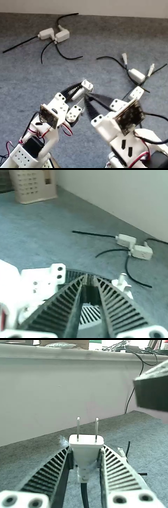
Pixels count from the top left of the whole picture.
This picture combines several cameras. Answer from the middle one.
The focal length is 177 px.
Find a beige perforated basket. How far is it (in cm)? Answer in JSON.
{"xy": [33, 177], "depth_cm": 64.6}
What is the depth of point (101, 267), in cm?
46.5
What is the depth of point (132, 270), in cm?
46.9
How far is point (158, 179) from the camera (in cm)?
52.9
